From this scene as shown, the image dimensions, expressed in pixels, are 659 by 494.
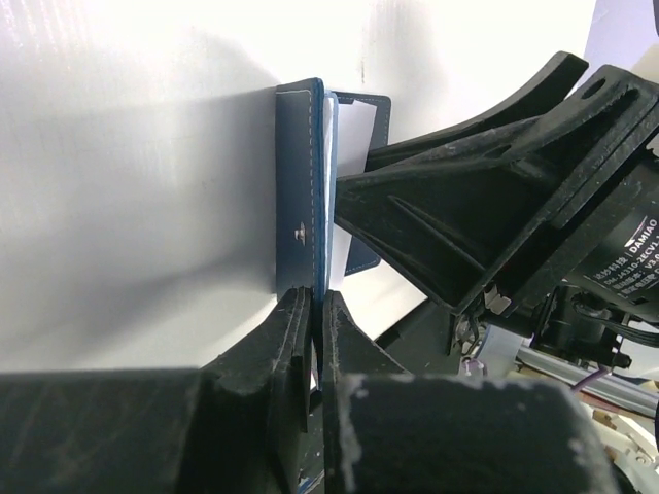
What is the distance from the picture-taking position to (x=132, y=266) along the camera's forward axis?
0.150m

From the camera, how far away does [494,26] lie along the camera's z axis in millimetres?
328

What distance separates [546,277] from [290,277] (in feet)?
0.352

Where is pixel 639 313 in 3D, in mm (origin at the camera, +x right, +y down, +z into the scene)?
(127, 26, 164)

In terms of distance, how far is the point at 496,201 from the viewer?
0.156 meters

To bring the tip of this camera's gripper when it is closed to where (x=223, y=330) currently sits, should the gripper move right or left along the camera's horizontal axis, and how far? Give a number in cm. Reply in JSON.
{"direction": "left", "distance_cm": 4.8}

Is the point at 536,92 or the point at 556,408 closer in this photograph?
the point at 556,408

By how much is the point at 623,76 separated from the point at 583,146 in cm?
2.3

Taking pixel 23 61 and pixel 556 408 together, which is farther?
pixel 23 61

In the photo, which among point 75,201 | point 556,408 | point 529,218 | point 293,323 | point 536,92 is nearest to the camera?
point 556,408

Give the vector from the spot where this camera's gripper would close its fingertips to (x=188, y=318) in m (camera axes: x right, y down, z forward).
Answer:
(-0.059, 0.013, 0.026)

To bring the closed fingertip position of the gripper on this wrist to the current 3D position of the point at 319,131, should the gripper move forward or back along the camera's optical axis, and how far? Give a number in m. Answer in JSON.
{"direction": "back", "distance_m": 0.022}

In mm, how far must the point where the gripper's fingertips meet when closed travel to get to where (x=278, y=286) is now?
62

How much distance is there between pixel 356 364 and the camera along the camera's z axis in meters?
0.079

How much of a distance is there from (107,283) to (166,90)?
0.238 feet

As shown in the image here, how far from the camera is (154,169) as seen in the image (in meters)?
0.146

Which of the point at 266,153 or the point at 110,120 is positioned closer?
the point at 110,120

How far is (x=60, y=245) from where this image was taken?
0.129 metres

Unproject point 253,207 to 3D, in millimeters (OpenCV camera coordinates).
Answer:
(-37, -20, 186)

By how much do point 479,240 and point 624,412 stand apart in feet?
2.367

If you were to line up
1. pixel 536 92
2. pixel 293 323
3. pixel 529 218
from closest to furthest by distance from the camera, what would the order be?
pixel 293 323 < pixel 529 218 < pixel 536 92

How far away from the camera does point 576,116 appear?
0.130 meters

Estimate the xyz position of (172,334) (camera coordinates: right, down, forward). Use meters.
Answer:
(-0.069, 0.036, 0.172)

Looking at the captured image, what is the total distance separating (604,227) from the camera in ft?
0.454

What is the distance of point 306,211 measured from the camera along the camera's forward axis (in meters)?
0.162

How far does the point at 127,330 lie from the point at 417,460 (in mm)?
153

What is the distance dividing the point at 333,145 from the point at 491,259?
3.22 inches
